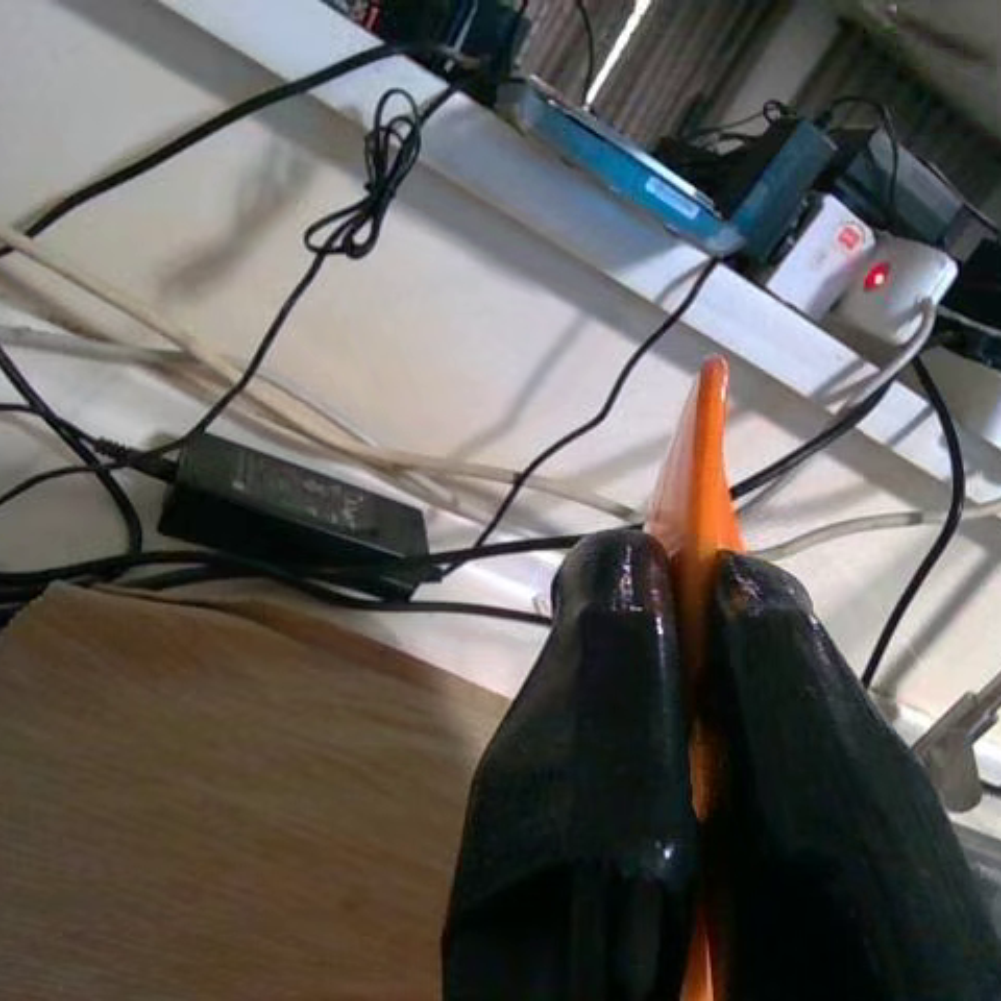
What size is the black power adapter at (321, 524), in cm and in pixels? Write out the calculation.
Actual size ≈ 12.7 cm
Opposite edges: (173, 480), (419, 554)
Apparent size = √((419 - 173)² + (554 - 480)²) = 257 px
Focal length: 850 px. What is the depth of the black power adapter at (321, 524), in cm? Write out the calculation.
Distance from the camera = focal length · actual size / apparent size = 850 · 12.7 / 257 = 42.0 cm
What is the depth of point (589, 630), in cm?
7.4
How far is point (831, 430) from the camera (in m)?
0.456
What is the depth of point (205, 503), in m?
0.405
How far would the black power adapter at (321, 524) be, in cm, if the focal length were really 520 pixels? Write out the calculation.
Distance from the camera = focal length · actual size / apparent size = 520 · 12.7 / 257 = 25.7 cm
